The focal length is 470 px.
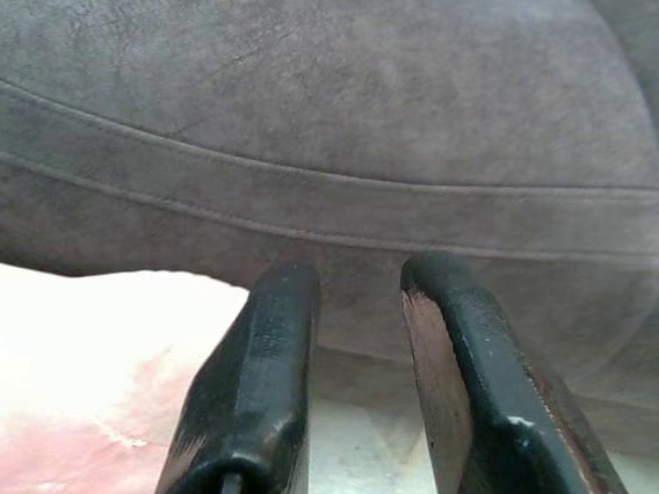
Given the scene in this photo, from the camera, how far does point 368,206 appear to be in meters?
0.253

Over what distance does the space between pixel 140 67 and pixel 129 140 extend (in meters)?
0.038

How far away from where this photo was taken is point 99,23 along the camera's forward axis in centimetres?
23.7

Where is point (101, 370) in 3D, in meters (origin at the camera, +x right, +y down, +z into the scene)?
(-0.118, 0.063, 0.241)

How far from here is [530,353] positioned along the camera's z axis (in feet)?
0.216

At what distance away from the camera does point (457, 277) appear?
79 millimetres

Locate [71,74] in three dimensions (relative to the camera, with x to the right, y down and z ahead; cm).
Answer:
(-13.0, -8.7, 23.1)

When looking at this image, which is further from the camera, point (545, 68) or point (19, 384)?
point (545, 68)

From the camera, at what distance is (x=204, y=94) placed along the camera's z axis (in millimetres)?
238

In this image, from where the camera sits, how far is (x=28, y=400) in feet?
0.771

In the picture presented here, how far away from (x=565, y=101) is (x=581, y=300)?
12.1 cm

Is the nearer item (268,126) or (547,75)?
(268,126)

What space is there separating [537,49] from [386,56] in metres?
0.113

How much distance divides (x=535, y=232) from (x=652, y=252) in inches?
2.92

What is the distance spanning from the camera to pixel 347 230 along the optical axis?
0.259 metres

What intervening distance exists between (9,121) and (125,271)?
9.9 centimetres

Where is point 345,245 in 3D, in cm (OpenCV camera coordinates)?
(0.8, -0.2, 26.3)

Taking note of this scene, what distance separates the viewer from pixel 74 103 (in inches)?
9.15

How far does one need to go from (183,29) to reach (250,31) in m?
0.035

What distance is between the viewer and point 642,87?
0.334 metres

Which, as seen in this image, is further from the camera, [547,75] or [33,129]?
[547,75]
